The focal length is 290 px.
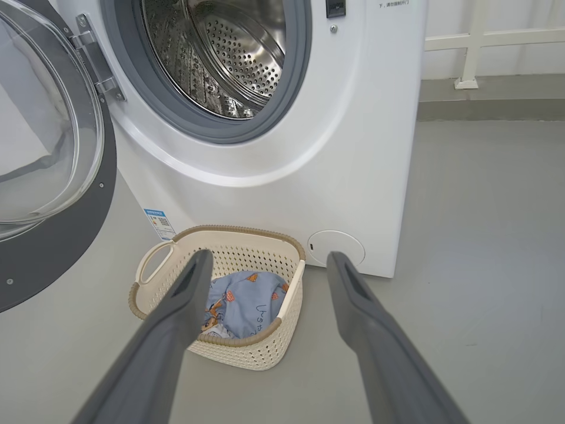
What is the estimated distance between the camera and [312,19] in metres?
0.328

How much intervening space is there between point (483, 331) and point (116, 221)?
3.053ft

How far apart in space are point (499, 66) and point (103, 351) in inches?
53.98

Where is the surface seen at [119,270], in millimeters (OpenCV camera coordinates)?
(-408, 148, 699)

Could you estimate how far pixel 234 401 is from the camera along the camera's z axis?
1.417ft

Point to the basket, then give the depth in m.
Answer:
(237, 347), 0.368 m

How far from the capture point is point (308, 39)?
1.129ft

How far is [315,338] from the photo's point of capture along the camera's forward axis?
1.610ft

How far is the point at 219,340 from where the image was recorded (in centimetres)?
37.5

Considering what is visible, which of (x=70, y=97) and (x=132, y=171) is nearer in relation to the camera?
(x=70, y=97)

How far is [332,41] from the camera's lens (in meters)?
0.336

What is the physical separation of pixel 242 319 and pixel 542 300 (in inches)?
18.81

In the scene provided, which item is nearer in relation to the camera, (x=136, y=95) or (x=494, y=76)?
(x=136, y=95)

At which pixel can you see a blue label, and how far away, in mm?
(158, 221), 689 mm

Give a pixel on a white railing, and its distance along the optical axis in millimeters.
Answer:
[472, 41], 865 millimeters

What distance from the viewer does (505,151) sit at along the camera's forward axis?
81.3 cm

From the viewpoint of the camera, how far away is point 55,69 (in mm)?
392

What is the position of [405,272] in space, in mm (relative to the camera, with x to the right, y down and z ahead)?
(228, 113, 563)

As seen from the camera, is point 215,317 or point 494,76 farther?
point 494,76

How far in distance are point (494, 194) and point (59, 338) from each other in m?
1.008
